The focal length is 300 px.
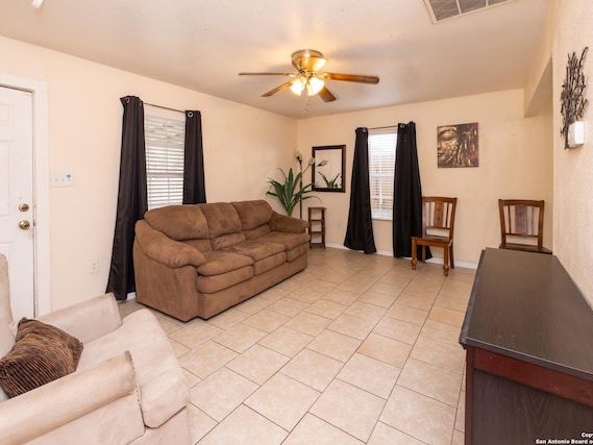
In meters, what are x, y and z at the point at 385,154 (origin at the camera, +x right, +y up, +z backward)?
(1.46, 1.11, -4.98)

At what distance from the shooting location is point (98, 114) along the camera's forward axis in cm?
296

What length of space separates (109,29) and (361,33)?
195 cm

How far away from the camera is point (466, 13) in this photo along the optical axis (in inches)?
83.5

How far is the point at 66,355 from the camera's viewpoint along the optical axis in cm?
121

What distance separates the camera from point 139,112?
3.15 metres

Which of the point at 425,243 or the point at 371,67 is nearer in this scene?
the point at 371,67

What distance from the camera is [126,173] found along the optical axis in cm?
310

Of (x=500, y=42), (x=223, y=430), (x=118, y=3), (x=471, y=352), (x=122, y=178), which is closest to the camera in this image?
(x=471, y=352)

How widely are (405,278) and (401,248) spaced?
0.97 m

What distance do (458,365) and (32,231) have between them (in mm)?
3574

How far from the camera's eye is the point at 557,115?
189 cm

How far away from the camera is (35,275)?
8.61 ft

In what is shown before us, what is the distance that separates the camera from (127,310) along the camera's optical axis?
2985mm

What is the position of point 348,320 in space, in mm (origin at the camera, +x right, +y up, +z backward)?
(475, -897, -2760)

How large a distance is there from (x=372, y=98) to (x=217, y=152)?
233cm

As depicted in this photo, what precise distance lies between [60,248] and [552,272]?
3724mm

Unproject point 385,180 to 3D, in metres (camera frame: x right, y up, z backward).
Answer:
(1.47, 0.69, -5.02)

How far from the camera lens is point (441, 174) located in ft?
14.8

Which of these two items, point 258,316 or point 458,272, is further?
point 458,272

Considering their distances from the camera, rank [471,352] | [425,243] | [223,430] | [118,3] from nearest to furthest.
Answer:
[471,352] < [223,430] < [118,3] < [425,243]

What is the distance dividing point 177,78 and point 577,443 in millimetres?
3991

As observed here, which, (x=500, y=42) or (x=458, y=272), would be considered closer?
(x=500, y=42)
